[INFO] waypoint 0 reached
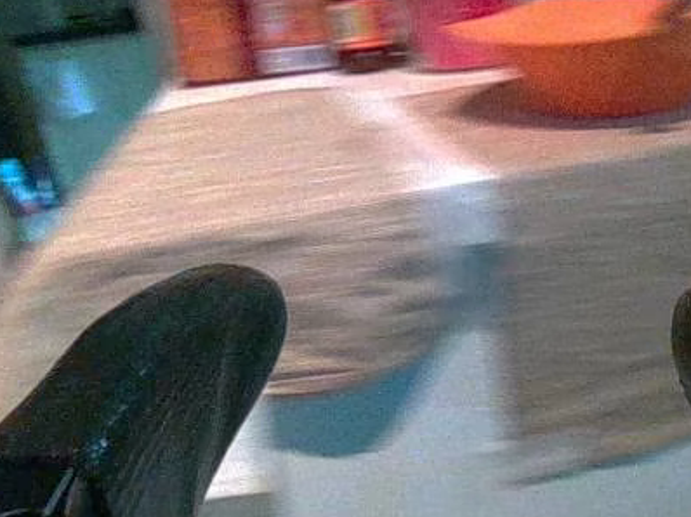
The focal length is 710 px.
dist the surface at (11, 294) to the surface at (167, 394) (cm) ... 28.5
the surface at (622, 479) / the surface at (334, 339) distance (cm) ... 24.6
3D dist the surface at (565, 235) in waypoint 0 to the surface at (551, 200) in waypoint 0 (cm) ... 2.3
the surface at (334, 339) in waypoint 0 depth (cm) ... 35.7
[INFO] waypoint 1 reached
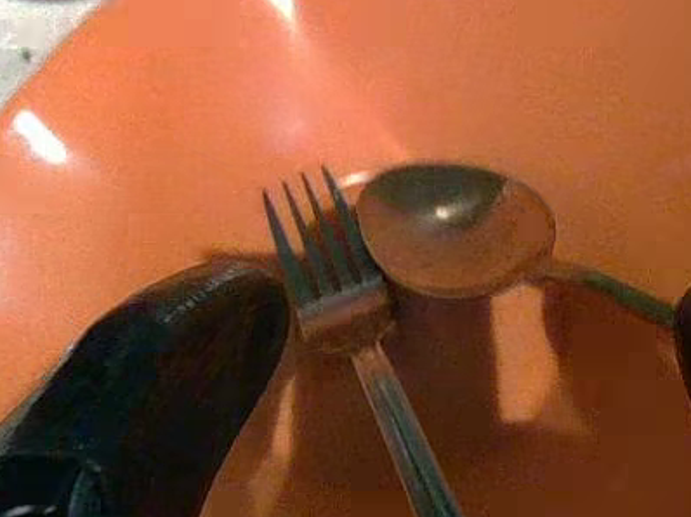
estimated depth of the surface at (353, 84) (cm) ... 18.5
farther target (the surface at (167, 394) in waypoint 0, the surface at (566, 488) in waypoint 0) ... surface at (566, 488) in waypoint 0
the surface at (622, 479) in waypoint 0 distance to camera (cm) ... 46.4
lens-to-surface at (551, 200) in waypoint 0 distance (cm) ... 35.3
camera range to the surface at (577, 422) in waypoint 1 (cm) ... 14.5
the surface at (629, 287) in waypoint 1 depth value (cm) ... 14.9
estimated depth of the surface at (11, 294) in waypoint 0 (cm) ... 32.6
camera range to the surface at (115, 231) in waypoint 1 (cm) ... 16.6
